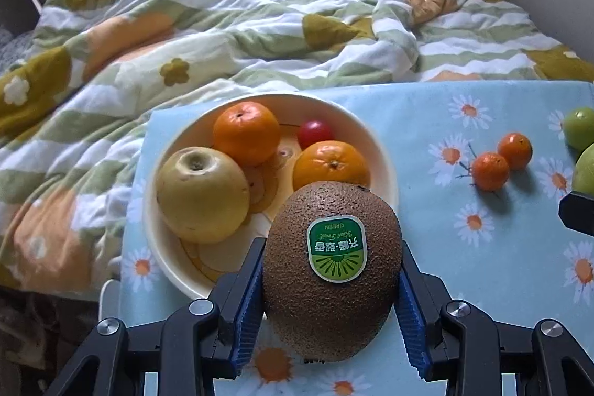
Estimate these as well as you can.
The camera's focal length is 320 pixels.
the apple at (200, 186) distance to camera	20.0 centimetres.
farther from viewpoint the small red tomato at (314, 131) vs the white bowl	The small red tomato.
the brown kiwi - width	4.3 centimetres.
